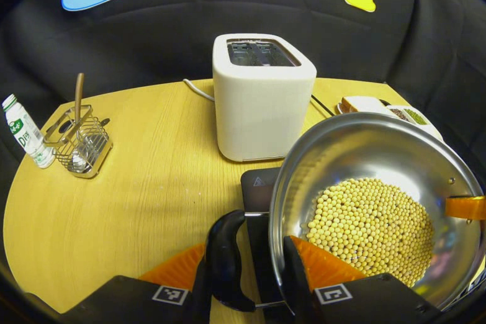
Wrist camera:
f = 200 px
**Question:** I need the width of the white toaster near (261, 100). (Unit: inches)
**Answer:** roughly 4.6 in

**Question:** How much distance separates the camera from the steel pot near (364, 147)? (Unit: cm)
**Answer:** It's 20.5 cm away.

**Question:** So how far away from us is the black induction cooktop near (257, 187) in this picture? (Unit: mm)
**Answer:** Estimated at 216 mm.

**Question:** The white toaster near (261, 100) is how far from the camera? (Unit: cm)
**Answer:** Somewhere near 21.6 cm.

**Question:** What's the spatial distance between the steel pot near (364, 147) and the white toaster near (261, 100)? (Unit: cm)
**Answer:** About 13.4 cm.

